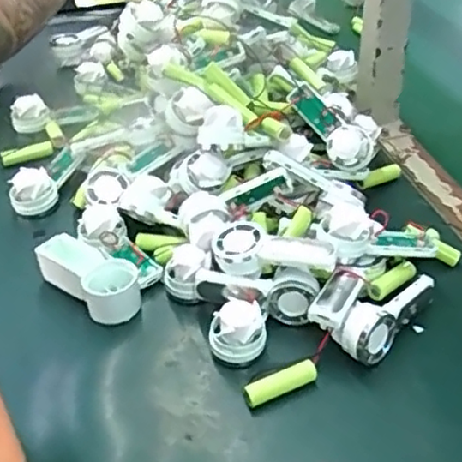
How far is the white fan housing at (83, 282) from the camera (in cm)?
51.0
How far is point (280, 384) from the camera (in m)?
0.434
